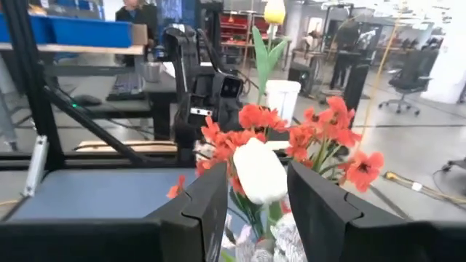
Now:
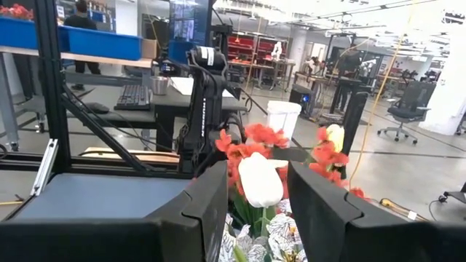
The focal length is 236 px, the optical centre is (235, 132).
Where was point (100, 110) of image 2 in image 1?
[91, 102]
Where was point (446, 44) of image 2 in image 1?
[448, 9]
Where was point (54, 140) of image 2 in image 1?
[43, 137]
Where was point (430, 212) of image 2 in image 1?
[435, 182]
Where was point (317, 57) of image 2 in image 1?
[314, 32]
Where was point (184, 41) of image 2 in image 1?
[173, 22]
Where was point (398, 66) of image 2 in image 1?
[398, 36]
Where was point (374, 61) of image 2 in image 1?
[373, 32]
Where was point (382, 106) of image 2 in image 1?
[383, 79]
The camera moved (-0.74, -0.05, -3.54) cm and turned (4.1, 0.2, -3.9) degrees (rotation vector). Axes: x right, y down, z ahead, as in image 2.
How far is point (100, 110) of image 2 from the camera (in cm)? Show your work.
Same point in image 1: (91, 102)
Lens distortion: small
With the camera's turn undone = (91, 102) rotated by (-4.1, -0.2, 3.9) degrees = (93, 109)
Disparity in x = 93 − 100 = -7 px, too small to triangulate
Depth by eye ≈ 97.7 cm
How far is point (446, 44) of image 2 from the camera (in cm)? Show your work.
Same point in image 1: (448, 9)
Lens distortion: small
With the camera's turn undone = (448, 9) rotated by (-4.1, -0.2, 3.9) degrees = (447, 44)
Disparity in x = 447 − 446 = 1 px, too small to triangulate
Depth by eye ≈ 418.6 cm
